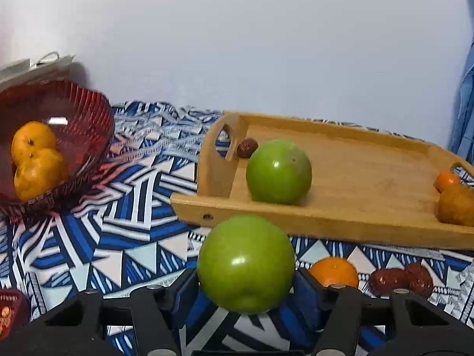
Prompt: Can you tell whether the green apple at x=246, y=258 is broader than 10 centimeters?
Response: no

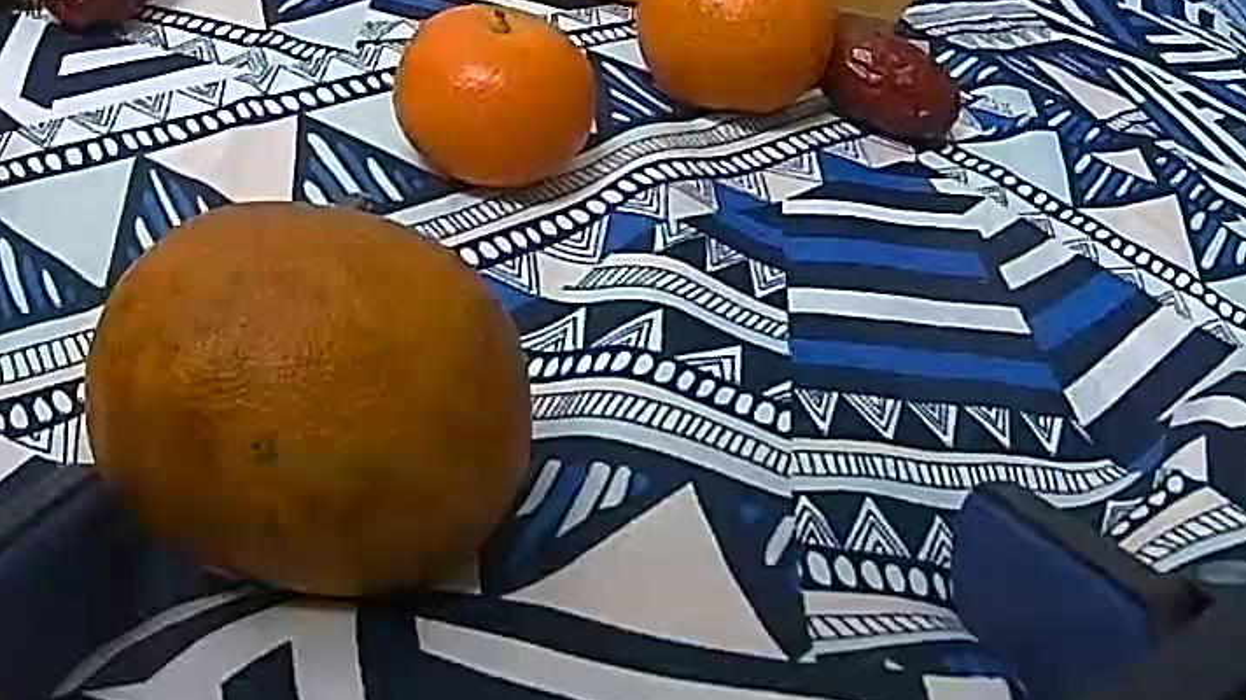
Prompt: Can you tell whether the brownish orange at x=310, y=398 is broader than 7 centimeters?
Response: no

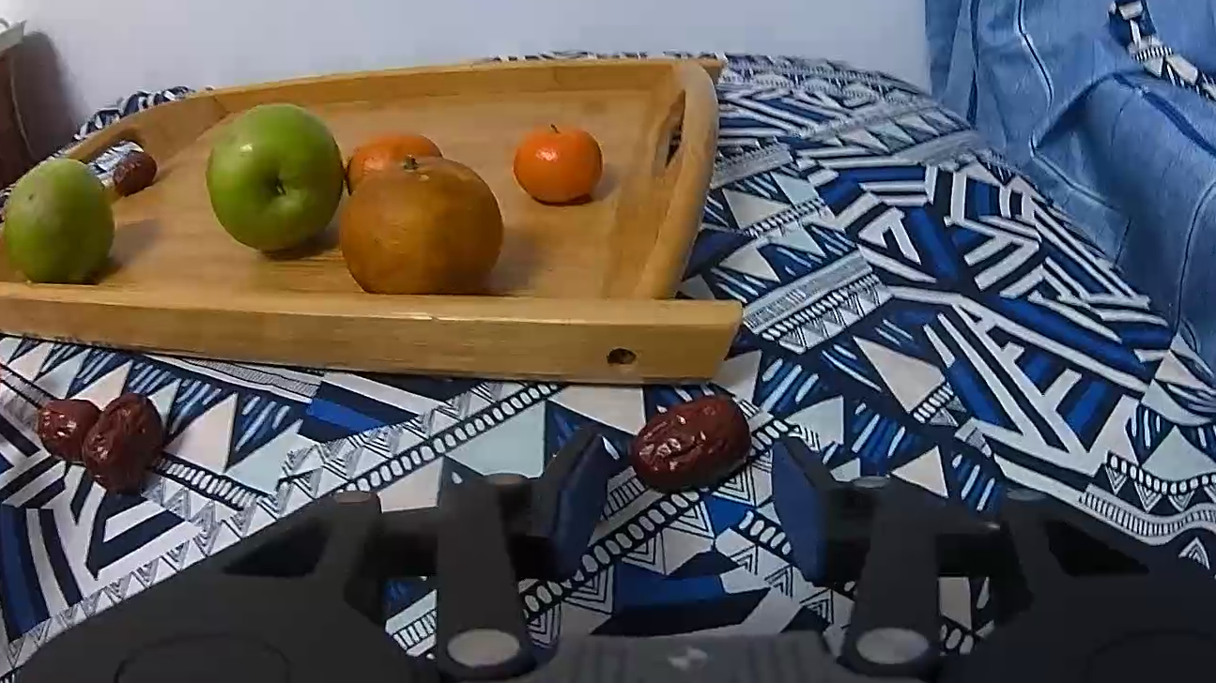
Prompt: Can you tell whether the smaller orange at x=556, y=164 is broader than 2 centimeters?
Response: yes

